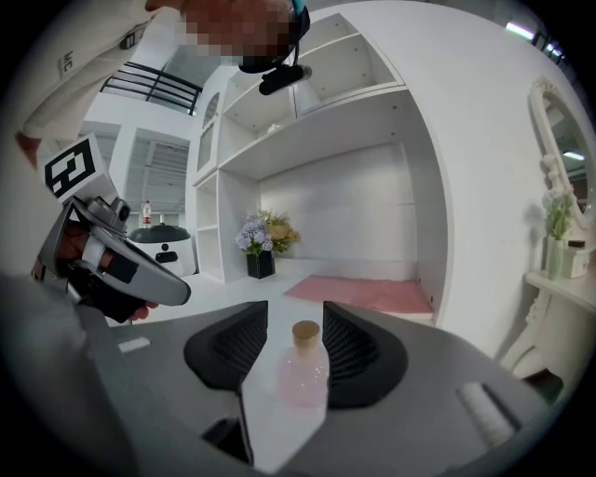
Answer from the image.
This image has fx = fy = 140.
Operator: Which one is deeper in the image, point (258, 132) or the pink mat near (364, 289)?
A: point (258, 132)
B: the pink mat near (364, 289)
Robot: A
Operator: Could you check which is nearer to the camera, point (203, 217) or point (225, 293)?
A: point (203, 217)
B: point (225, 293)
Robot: B
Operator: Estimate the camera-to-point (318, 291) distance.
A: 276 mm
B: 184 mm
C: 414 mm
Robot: C
